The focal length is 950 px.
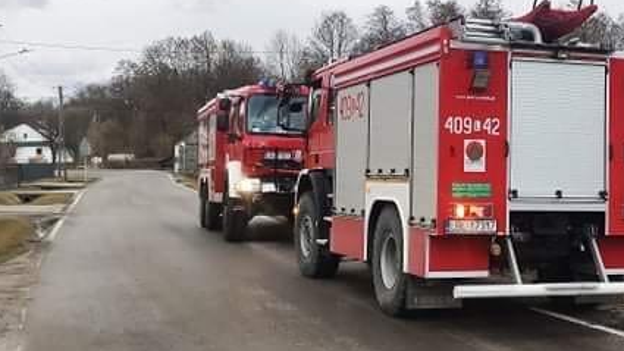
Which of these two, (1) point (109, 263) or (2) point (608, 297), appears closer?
(2) point (608, 297)

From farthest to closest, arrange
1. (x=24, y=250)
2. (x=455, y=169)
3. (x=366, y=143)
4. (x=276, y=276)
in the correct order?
(x=24, y=250), (x=276, y=276), (x=366, y=143), (x=455, y=169)

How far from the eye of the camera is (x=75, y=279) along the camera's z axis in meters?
13.8

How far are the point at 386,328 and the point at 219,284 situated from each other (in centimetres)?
403

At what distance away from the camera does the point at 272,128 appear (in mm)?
18454

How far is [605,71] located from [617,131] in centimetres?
60

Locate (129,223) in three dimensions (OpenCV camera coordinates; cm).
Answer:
(-453, 120, 2535)

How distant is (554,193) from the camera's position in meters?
8.74

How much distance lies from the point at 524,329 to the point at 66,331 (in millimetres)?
4352

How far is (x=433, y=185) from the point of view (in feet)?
28.1

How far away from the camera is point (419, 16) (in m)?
68.9

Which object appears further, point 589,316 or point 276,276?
point 276,276

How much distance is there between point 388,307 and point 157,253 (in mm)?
8333

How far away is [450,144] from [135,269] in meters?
7.49

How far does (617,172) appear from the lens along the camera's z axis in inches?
348

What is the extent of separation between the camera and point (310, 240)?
1291cm

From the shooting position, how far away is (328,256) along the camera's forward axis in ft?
41.4

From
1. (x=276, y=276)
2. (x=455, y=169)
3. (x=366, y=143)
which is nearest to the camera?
(x=455, y=169)

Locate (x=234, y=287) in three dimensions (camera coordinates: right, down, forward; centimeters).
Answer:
(-94, 139, 1233)

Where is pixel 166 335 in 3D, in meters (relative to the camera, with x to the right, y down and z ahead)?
(-1.30, 1.46, 9.14)

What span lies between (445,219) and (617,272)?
6.22 feet

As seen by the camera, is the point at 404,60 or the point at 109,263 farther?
the point at 109,263

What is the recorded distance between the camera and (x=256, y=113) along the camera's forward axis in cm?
1860
